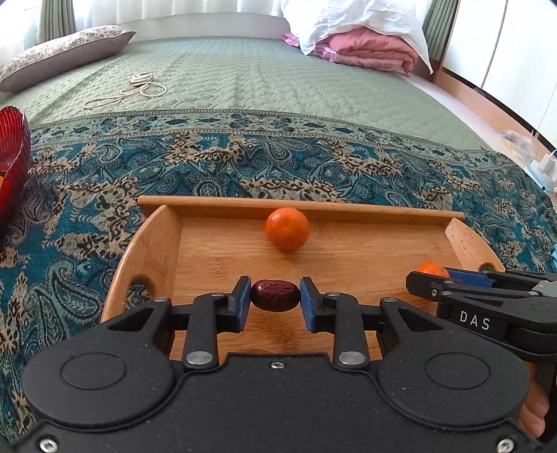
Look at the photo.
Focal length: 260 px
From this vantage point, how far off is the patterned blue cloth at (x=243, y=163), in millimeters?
The patterned blue cloth at (x=243, y=163) sits about 307 millimeters away.
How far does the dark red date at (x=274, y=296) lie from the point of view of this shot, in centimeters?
About 13.0 centimeters from the camera.
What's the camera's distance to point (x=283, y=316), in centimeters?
Roughly 17.8 centimeters from the viewpoint.
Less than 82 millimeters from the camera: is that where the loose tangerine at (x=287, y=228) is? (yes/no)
No
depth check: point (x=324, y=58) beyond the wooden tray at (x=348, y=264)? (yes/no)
Yes
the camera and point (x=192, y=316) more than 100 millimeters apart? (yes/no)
No
